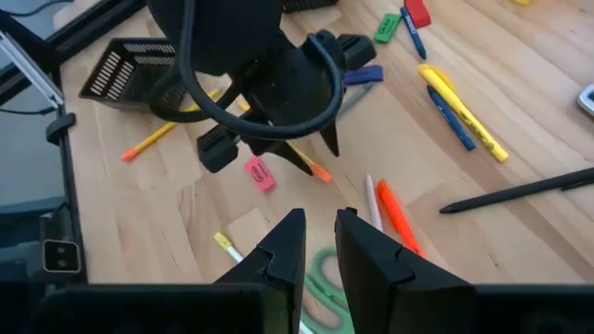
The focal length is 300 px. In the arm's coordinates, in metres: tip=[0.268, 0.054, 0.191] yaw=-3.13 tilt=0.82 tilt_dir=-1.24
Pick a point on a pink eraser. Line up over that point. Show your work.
Pink eraser: pixel (256, 170)
Where the gripper would land: (374, 270)
Offset right in the image ~ -0.126 m
Offset up in the image ~ 0.117 m
Image right, in the arm's axes = (cos(yaw), sin(yaw)) = (cos(-3.13), sin(-3.13)) = (-1.000, -0.012)
Image up, in the arm's axes = (-sin(yaw), cos(yaw)) = (0.012, -1.000)
Move = offset right * image right + offset up * image up = -0.126 * (-1.000, -0.012) + 0.117 * (0.012, -1.000) = (0.127, -0.115) m
Goal = tip + move = (0.268, 0.054) + (0.127, -0.115) = (0.395, -0.061) m
Length of the move = sqrt(0.127**2 + (-0.115)**2) = 0.171 m
Lined up before the move (within 0.02 m)? 0.171 >= 0.02, so no
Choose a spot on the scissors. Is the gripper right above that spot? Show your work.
Scissors: pixel (329, 293)
Where the gripper would land: (374, 270)
Offset right in the image ~ -0.043 m
Offset up in the image ~ -0.021 m
Image right, in the arm's axes = (cos(yaw), sin(yaw)) = (cos(-3.13), sin(-3.13)) = (-1.000, -0.012)
Image up, in the arm's axes = (-sin(yaw), cos(yaw)) = (0.012, -1.000)
Move = offset right * image right + offset up * image up = -0.043 * (-1.000, -0.012) + (-0.021) * (0.012, -1.000) = (0.043, 0.022) m
Goal = tip + move = (0.268, 0.054) + (0.043, 0.022) = (0.311, 0.076) m
Length of the move = sqrt(0.043**2 + 0.022**2) = 0.048 m
Lined up (within 0.02 m)? 0.048 >= 0.02, so no
